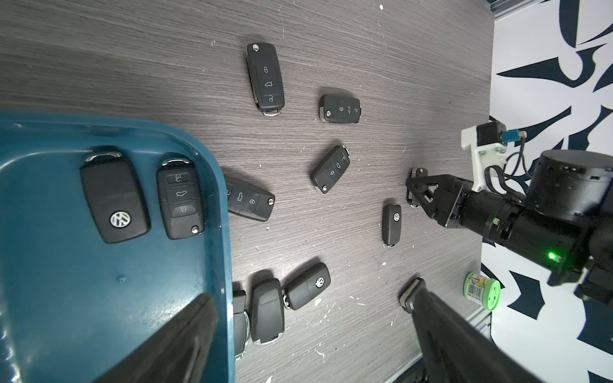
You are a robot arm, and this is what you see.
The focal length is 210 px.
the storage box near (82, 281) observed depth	17 cm
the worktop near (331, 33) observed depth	29 cm
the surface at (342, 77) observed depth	30 cm
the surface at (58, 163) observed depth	16 cm
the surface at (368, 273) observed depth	36 cm
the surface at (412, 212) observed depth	41 cm
